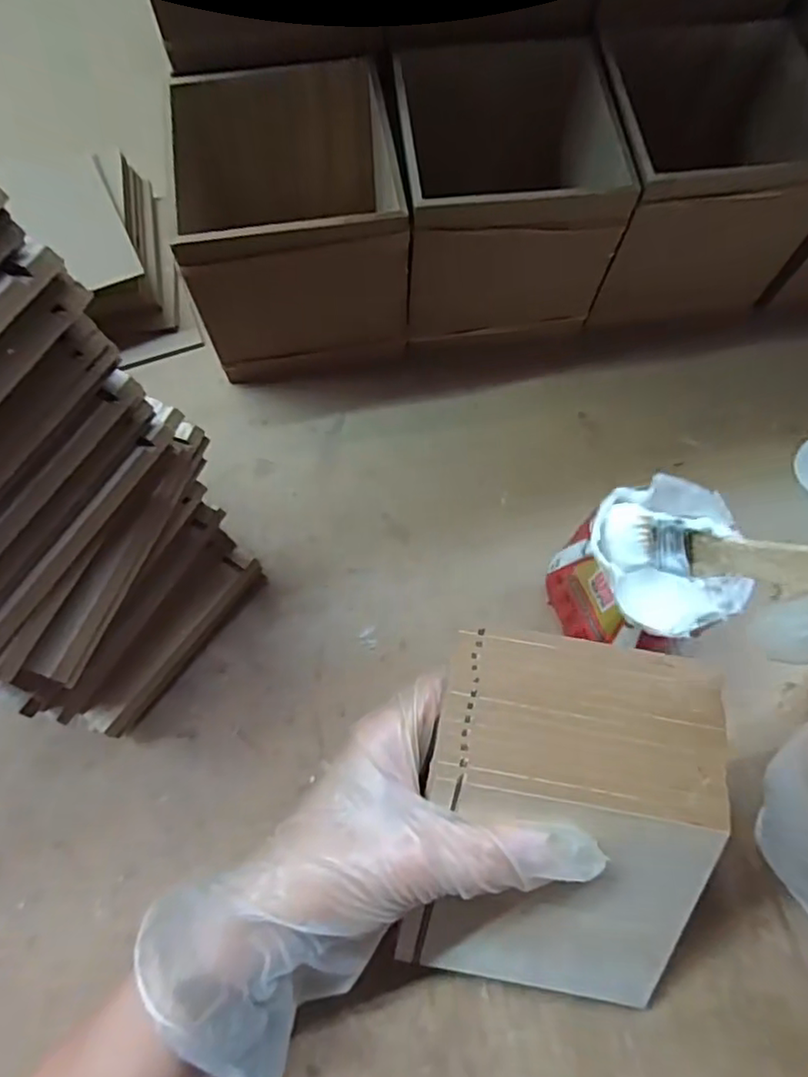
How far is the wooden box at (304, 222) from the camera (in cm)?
34.8
